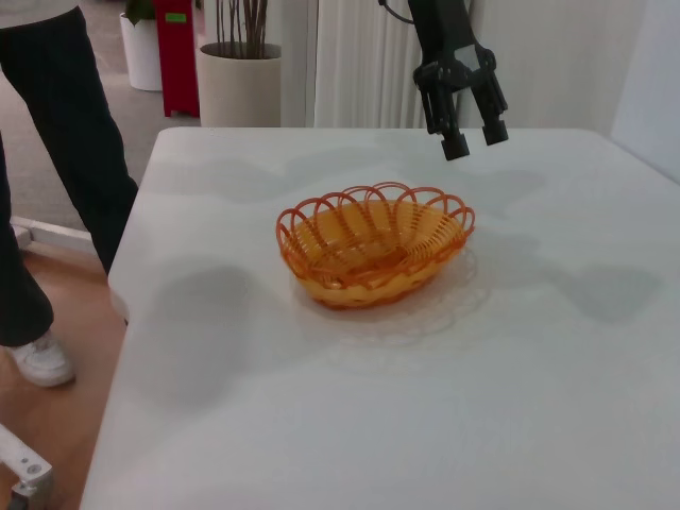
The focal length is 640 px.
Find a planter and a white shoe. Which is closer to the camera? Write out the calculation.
Planter: pixel (239, 90), depth ≈ 231.5 cm
White shoe: pixel (44, 363), depth ≈ 152.5 cm
Comparison: 152.5 < 231.5
Closer: white shoe
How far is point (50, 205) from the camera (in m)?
2.32
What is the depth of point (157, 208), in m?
0.62
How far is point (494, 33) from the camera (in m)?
1.51
